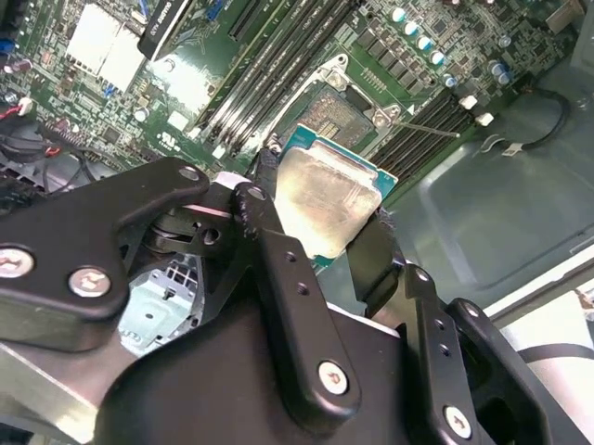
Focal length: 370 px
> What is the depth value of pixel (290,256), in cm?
Approx. 8.8 cm.
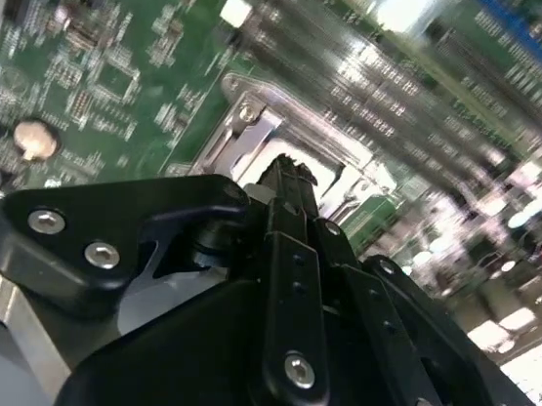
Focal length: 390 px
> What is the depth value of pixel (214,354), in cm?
Approx. 6.6 cm.
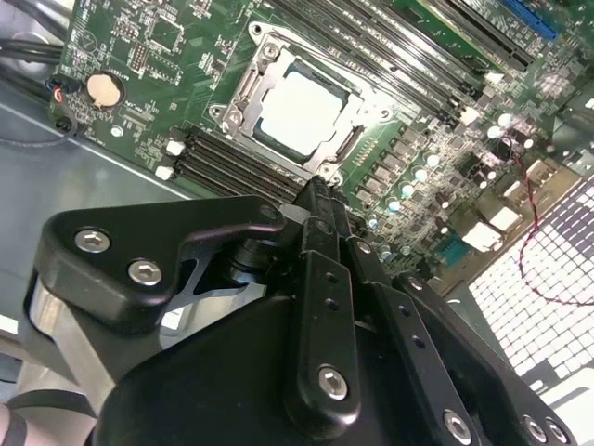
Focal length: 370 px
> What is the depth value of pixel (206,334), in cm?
Approx. 6.9 cm.
